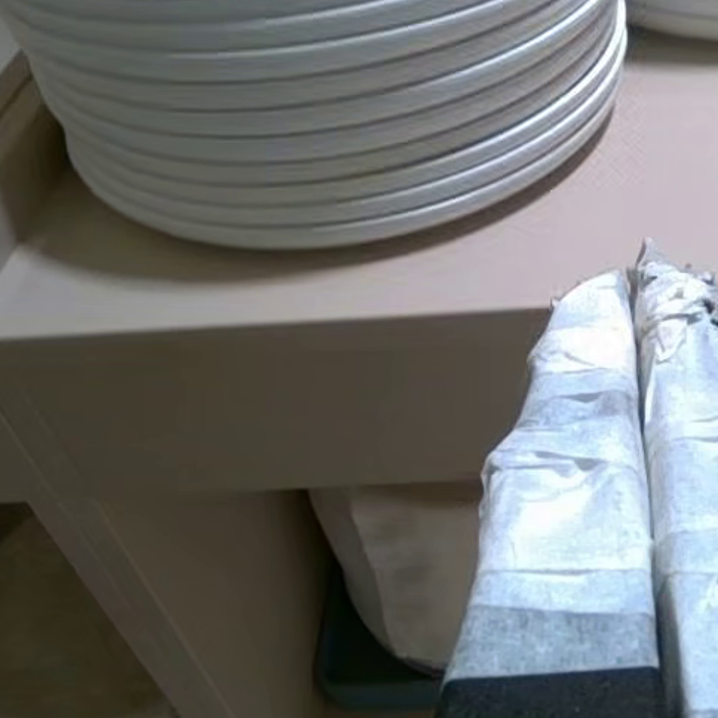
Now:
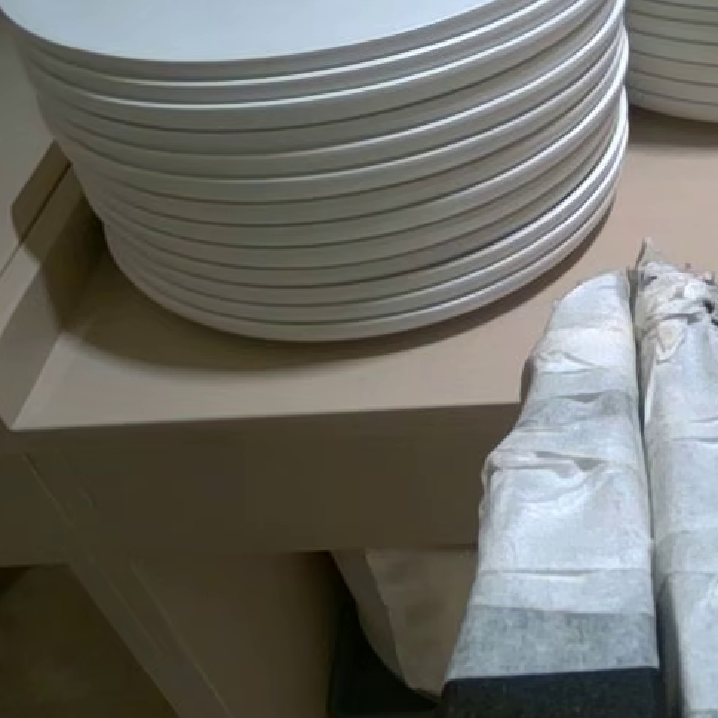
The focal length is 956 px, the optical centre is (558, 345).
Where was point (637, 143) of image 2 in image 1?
[634, 58]
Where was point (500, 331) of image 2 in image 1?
[489, 243]
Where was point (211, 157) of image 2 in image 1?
[168, 28]
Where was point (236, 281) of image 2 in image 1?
[199, 177]
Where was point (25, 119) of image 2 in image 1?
out of view
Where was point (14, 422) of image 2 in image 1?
out of view
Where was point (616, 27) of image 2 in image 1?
out of view
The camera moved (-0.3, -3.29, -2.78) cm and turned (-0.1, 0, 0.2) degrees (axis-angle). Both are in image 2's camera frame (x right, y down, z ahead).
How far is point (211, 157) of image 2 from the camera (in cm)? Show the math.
Same point in image 1: (168, 28)
Lens distortion: small
Corrected for the turn = (168, 28) rotated by (0.1, 0, -0.2) degrees = (167, 28)
Disparity in y = 28 - 157 = -129 px
Pixels from centre = 28 - 345 = -317 px
Depth = (focal length * move down - pixels from centre * move ahead) / disparity = (956 * (-3.29) - (-317) * (-2.78)) / (-129) = (-3145.24 - 881.26) / (-129) = -4026.5 / (-129) = 31.2 cm
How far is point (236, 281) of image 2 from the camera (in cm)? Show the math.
Same point in image 1: (199, 177)
Lens distortion: small
Corrected for the turn = (199, 177) rotated by (0.1, 0, -0.2) degrees = (198, 177)
Disparity in y = 177 - 281 = -104 px
Pixels from centre = 177 - 345 = -168 px
Depth = (focal length * move down - pixels from centre * move ahead) / disparity = (956 * (-3.29) - (-168) * (-2.78)) / (-104) = (-3145.24 - 467.04) / (-104) = -3612.28 / (-104) = 34.7 cm
